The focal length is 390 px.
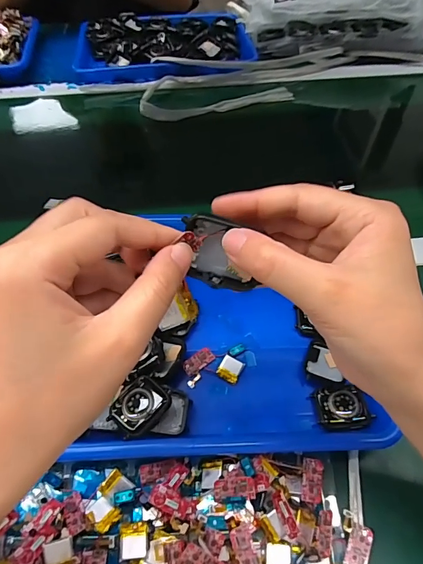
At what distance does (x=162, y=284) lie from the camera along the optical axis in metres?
0.161

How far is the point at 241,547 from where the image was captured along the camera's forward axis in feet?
0.872

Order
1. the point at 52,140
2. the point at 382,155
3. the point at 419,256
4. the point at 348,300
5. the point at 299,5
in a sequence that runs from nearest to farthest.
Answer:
the point at 348,300, the point at 419,256, the point at 299,5, the point at 52,140, the point at 382,155

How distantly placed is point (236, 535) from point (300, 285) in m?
0.205

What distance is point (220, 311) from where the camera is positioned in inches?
14.66

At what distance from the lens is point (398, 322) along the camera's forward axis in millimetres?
167

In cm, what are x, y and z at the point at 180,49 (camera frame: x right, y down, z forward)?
(-5.5, -41.6, 69.2)

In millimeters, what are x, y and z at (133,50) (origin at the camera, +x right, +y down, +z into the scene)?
(-141, -420, 700)

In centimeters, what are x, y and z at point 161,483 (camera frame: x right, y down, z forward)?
(-3.7, 15.2, 29.2)

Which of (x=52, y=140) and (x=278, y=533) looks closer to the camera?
(x=278, y=533)

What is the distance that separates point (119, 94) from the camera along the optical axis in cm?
67.9

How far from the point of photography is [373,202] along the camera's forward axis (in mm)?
181

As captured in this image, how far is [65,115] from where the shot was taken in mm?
980

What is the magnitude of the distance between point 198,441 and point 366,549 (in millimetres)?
138

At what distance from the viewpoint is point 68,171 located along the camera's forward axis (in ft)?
3.802

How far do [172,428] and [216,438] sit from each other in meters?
0.039

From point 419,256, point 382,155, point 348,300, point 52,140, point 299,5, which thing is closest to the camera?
point 348,300

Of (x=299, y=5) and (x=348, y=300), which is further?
(x=299, y=5)

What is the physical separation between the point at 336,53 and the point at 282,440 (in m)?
0.699

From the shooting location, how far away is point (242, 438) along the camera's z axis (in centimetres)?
31.7

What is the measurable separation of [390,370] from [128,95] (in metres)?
0.672

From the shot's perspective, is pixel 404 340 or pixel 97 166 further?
pixel 97 166

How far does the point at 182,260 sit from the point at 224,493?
0.191 meters
